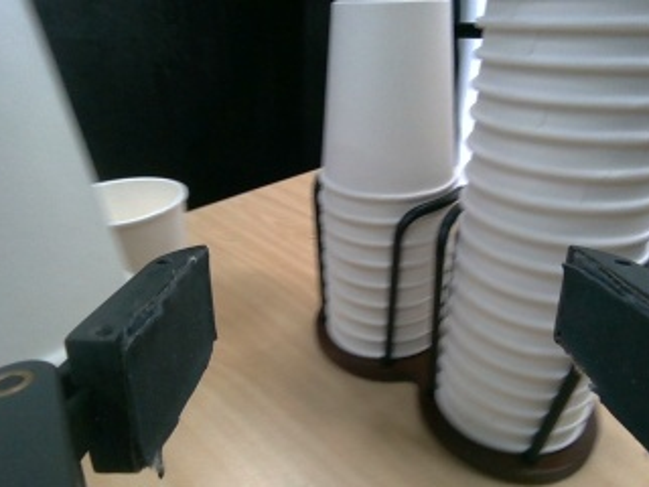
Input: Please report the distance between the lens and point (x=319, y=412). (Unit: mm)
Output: 281 millimetres.
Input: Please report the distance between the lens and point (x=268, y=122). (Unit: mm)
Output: 1383 millimetres.
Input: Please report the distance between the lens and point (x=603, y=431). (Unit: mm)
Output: 259 millimetres.
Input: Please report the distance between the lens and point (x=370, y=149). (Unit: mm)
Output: 242 millimetres.
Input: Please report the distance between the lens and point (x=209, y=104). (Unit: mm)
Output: 1253 millimetres.
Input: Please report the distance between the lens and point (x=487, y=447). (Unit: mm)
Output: 240 millimetres.
